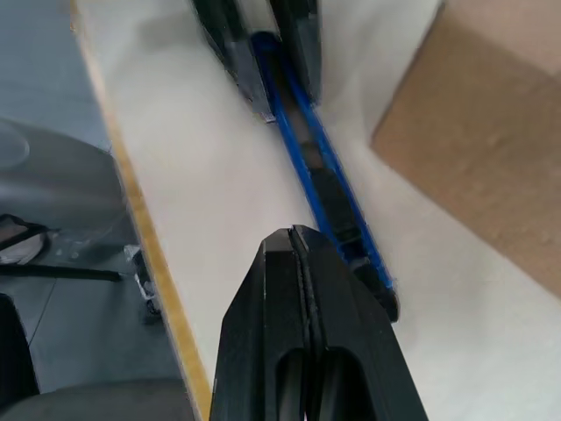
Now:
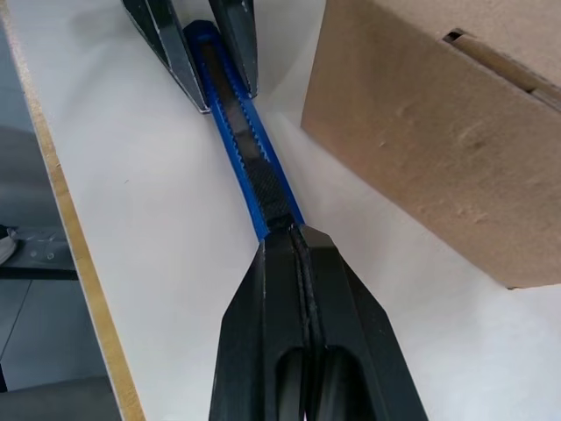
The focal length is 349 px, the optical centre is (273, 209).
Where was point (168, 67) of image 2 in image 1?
[239, 76]
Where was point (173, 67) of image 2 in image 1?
[244, 77]
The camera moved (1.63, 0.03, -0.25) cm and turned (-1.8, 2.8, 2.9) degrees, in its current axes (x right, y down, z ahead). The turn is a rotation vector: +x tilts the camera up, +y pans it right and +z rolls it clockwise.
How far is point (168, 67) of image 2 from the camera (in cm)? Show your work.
Match in image 1: (239, 76)
Lens distortion: small
Without the rotation = (239, 76) rotated by (1.8, -2.8, -2.9) degrees = (214, 65)
Parallax in x = 214 - 168 = 46 px
Pixels from centre = 214 - 273 = -59 px
Depth = (focal length · move right - pixels from centre · move ahead) / parallax = (349 · 1.63 - (-59) · (-0.25)) / 46 = (568.87 - 14.75) / 46 = 554.12 / 46 = 12.0 cm
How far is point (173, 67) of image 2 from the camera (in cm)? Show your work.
Match in image 1: (244, 77)
Lens distortion: small
Without the rotation = (244, 77) rotated by (1.8, -2.8, -2.9) degrees = (219, 66)
Parallax in x = 219 - 173 = 46 px
Pixels from centre = 219 - 273 = -54 px
Depth = (focal length · move right - pixels from centre · move ahead) / parallax = (349 · 1.63 - (-54) · (-0.25)) / 46 = (568.87 - 13.5) / 46 = 555.37 / 46 = 12.1 cm
